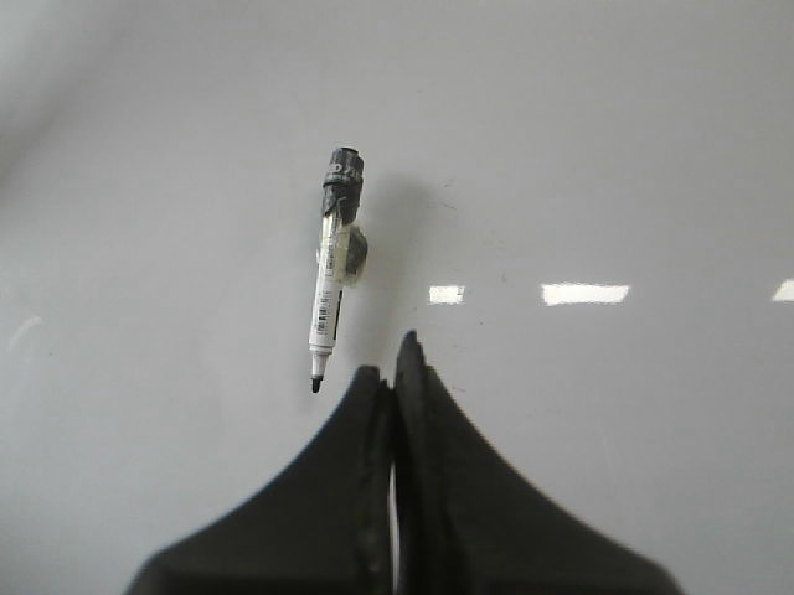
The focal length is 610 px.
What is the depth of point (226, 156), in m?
0.36
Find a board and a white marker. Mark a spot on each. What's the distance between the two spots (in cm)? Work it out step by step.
Board: at (620, 149), depth ~ 36.9 cm
White marker: at (333, 278), depth ~ 32.4 cm
Gap across the image ~ 18.6 cm
Depth gap = 36.9 - 32.4 = 4.5 cm
Distance = sqrt(gap across the image**2 + depth gap**2) = sqrt(18.6**2 + 4.5**2) = 19.1 cm
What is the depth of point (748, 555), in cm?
34.2
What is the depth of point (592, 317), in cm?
35.3
